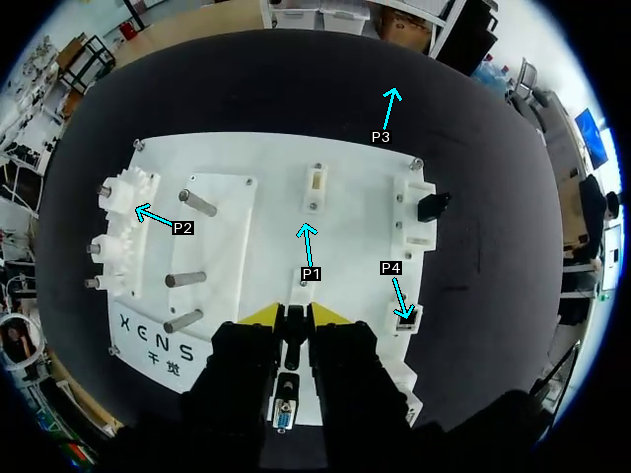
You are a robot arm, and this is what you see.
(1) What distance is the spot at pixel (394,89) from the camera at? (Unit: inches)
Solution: 7.2
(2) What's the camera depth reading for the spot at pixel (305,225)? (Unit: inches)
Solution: 6.0
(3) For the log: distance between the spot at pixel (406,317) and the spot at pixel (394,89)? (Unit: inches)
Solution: 9.2
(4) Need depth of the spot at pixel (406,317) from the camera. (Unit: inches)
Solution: 5.0
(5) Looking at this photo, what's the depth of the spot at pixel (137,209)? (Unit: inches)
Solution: 5.6
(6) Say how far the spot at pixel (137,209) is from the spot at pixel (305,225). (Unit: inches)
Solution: 5.9
